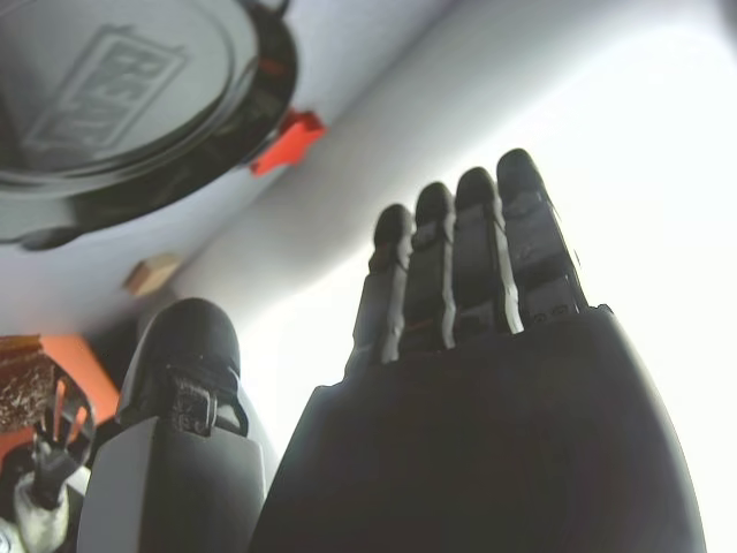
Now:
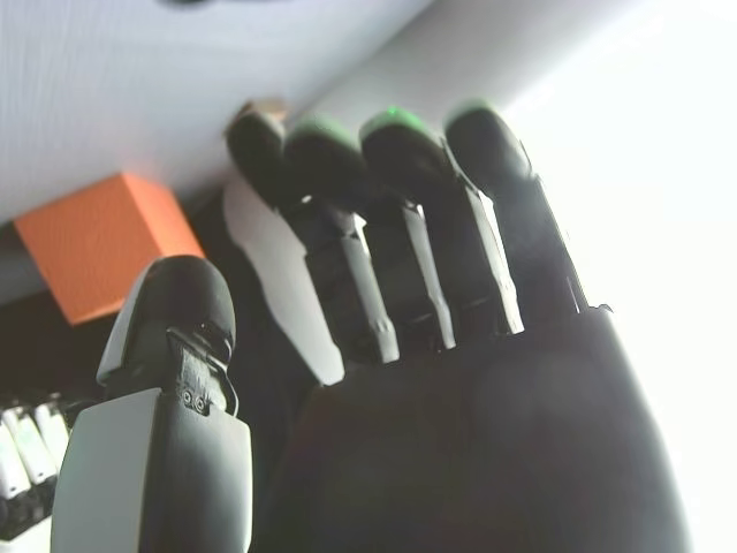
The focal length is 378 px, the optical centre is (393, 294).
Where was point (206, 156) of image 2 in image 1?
[111, 303]
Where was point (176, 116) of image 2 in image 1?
[74, 288]
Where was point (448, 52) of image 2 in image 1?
[308, 204]
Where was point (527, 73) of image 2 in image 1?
[370, 216]
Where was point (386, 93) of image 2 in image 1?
[267, 235]
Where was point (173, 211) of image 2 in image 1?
[83, 355]
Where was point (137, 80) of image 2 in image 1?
[31, 278]
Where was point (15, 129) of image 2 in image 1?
out of view
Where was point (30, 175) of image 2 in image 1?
out of view
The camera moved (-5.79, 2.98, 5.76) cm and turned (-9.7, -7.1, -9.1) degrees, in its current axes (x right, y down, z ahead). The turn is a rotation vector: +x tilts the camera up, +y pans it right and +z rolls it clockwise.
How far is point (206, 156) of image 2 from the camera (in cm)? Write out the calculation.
Same point in image 1: (111, 303)
Lens distortion: small
Corrected for the turn = (111, 303) rotated by (9.7, 7.1, 9.1) degrees = (180, 202)
Parallax in y = 202 - 156 = 46 px
Pixels from centre = 202 - 294 = -92 px
Depth = (focal length * move down - pixels from centre * move ahead) / parallax = (378 * 2.98 - (-92) * 5.76) / 46 = (1126.44 - (-529.92)) / 46 = 1656.36 / 46 = 36.0 cm
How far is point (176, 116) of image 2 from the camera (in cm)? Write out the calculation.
Same point in image 1: (74, 288)
Lens distortion: small
Corrected for the turn = (74, 288) rotated by (9.7, 7.1, 9.1) degrees = (149, 183)
Parallax in y = 183 - 116 = 67 px
Pixels from centre = 183 - 294 = -111 px
Depth = (focal length * move down - pixels from centre * move ahead) / parallax = (378 * 2.98 - (-111) * 5.76) / 67 = (1126.44 - (-639.36)) / 67 = 1765.8 / 67 = 26.4 cm
